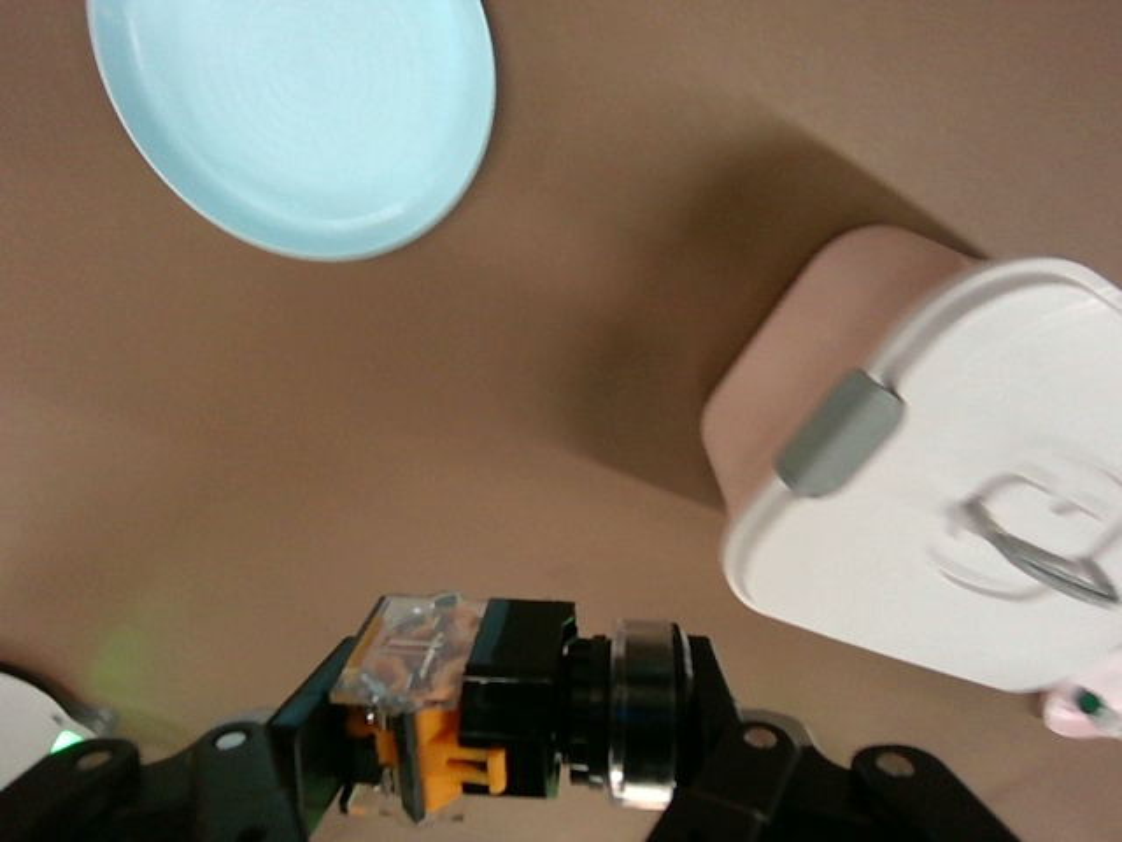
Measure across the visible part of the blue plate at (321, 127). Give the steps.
Real span ≈ 17.9 cm
Edges: (128, 129), (489, 129)
Span in pixels = 489 - 128 = 361 px
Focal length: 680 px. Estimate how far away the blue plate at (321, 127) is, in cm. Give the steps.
Distance = focal length × real span / span in pixels = 680 × 17.9 / 361 = 33.7 cm
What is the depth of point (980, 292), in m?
0.297
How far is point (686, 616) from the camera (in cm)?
62.1
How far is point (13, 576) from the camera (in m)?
0.496
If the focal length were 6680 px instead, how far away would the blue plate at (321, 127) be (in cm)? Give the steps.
Distance = focal length × real span / span in pixels = 6680 × 17.9 / 361 = 331.2 cm
